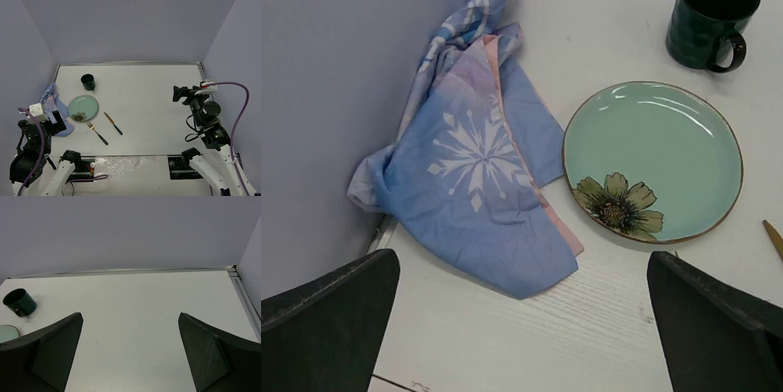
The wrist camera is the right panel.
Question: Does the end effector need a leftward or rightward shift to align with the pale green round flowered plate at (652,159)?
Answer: Right

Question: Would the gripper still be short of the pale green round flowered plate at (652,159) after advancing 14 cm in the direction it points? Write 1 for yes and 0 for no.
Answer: 1

